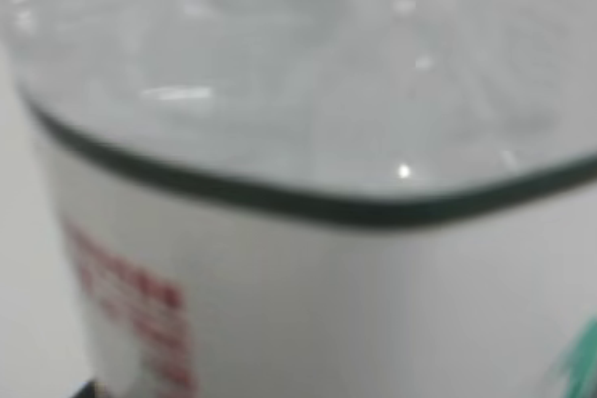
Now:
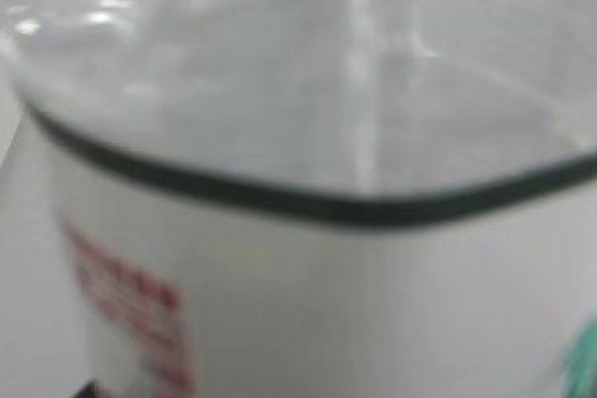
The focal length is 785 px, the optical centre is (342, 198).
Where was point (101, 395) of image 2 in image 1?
on the gripper
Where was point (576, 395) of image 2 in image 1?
on the gripper
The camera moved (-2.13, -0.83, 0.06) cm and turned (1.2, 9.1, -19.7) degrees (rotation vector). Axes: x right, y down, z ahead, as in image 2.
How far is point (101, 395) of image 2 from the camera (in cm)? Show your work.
In image 1: it moves with the camera, so can't triangulate
Depth by eye ≈ 9.3 cm
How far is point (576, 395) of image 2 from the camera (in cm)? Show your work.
In image 1: it moves with the camera, so can't triangulate
Depth by eye ≈ 9.4 cm
